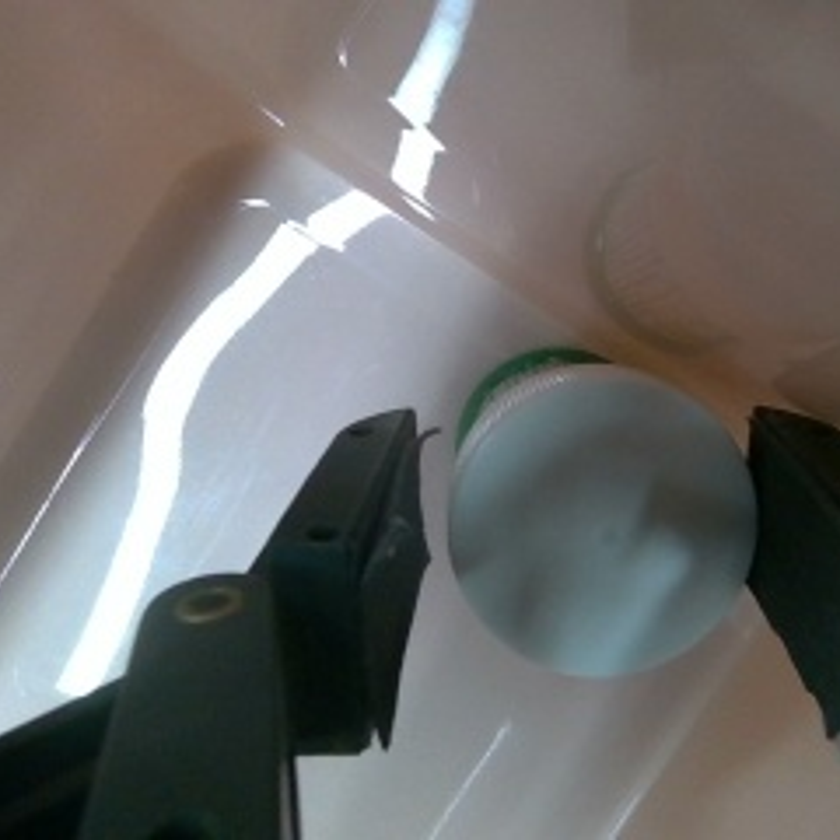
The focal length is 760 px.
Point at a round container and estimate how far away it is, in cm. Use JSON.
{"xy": [600, 498], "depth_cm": 9.0}
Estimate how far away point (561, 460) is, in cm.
8.9
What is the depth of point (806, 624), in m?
0.083
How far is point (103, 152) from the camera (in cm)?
13.5
